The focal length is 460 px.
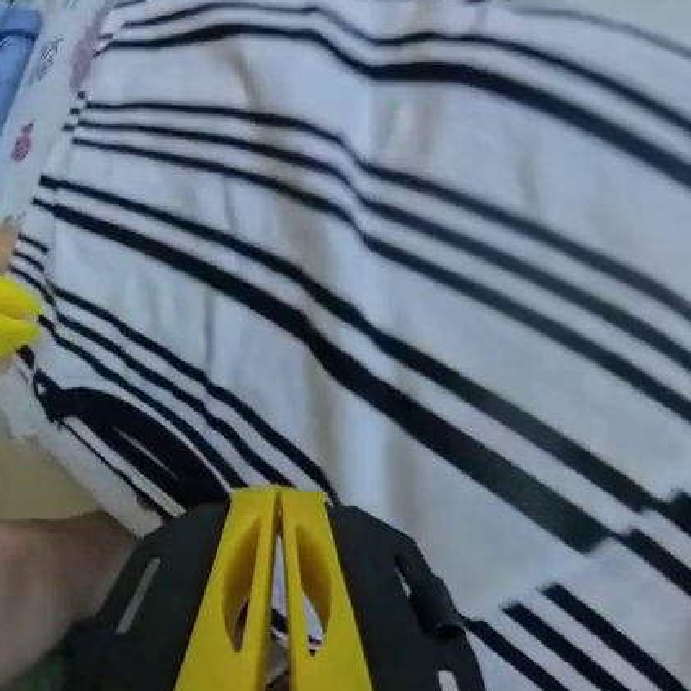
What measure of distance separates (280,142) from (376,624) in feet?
0.641

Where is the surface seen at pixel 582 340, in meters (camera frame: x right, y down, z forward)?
(0.081, -0.006, 0.151)

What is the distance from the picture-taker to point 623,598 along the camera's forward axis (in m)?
0.134

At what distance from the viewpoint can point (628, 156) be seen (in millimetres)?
147

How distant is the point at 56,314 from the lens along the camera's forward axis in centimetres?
29.5

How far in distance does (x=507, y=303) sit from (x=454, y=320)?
0.064 ft

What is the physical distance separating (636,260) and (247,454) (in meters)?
0.178

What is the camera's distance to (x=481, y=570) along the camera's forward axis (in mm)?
156

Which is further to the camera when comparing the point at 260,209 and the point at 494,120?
the point at 260,209

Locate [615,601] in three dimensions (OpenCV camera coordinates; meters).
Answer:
(0.103, 0.083, 0.135)

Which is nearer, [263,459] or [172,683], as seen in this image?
[172,683]

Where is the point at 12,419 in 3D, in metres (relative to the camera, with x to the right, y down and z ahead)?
(-0.280, 0.043, 0.322)

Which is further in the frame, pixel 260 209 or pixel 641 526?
pixel 260 209

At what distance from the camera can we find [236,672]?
5.7cm

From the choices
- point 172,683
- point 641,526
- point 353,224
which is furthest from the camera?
point 353,224

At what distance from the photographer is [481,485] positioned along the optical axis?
15.8cm

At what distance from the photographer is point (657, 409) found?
0.467ft

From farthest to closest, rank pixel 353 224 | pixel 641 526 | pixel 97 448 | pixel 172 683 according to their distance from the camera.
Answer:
1. pixel 97 448
2. pixel 353 224
3. pixel 641 526
4. pixel 172 683

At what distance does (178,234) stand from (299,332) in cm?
9.5

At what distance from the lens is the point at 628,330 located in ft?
0.482

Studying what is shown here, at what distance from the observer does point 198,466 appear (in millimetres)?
223

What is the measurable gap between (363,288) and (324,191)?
45mm

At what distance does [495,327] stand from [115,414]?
22.0 cm
